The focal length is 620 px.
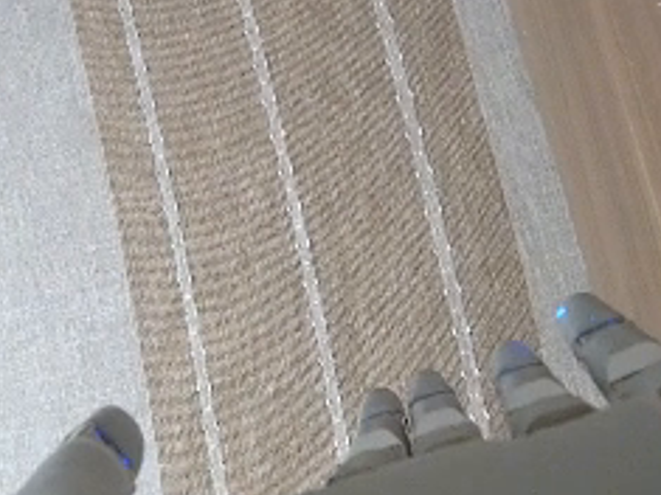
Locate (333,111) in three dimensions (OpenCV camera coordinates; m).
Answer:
(-0.001, -0.101, 0.522)

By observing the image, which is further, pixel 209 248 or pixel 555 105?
pixel 209 248

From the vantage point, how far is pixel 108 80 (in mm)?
556

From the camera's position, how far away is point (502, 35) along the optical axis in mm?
509

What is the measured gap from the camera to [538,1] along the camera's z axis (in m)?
0.433

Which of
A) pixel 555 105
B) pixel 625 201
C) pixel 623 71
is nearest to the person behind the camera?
pixel 623 71

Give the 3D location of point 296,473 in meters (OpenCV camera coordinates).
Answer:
(-0.029, 0.169, 0.492)

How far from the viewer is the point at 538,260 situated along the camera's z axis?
1.598 feet

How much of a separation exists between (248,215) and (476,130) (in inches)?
7.50

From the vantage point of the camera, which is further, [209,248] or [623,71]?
[209,248]

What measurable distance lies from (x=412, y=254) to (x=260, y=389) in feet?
0.519

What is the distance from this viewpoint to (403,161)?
1.672 ft

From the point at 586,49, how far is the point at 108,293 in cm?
39.8

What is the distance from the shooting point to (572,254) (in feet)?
1.580

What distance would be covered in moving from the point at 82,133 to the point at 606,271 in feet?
1.434

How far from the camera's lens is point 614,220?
389 mm

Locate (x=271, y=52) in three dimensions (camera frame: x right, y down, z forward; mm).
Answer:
(-53, -151, 537)

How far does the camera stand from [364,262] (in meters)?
0.504

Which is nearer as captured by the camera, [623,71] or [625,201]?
[623,71]

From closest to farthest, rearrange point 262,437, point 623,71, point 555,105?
point 623,71, point 555,105, point 262,437

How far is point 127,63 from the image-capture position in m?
0.555

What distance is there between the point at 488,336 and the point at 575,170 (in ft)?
0.412
